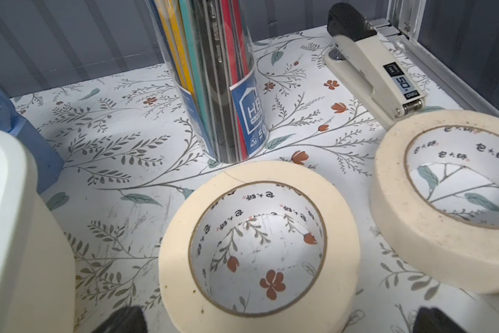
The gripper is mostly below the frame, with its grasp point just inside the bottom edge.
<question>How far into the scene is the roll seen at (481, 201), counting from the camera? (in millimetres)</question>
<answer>211 mm.</answer>
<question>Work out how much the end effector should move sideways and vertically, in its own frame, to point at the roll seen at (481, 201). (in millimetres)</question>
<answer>Right by 144 mm and down by 32 mm.</answer>
